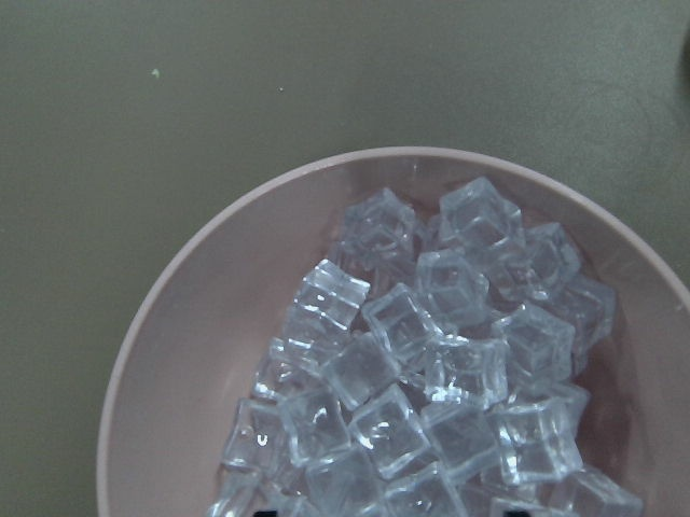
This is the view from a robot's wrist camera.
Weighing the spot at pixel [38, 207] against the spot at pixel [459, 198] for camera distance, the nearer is the spot at pixel [459, 198].
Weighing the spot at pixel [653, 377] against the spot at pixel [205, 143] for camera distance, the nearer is the spot at pixel [653, 377].
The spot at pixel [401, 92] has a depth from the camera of 28 centimetres.
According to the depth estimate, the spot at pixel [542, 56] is 27 centimetres from the camera.
